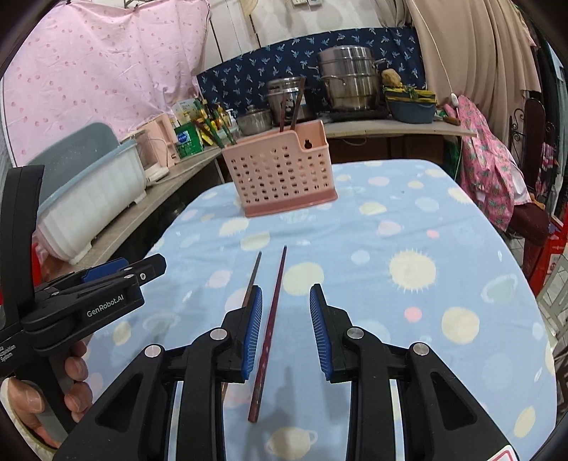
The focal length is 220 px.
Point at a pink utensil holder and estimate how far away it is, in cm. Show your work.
Location: (280, 173)
Endpoints: (233, 182), (330, 159)
Size in pixels = √((330 - 233)² + (182 - 159)²) = 100 px
Physical size ≈ 18.1 cm
Depth = focal length × physical size / size in pixels = 220 × 18.1 / 100 = 39.8 cm
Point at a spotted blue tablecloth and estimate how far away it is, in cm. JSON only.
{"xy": [407, 300], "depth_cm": 20.5}
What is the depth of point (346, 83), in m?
0.75
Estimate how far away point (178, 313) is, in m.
0.27
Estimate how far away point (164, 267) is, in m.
0.17
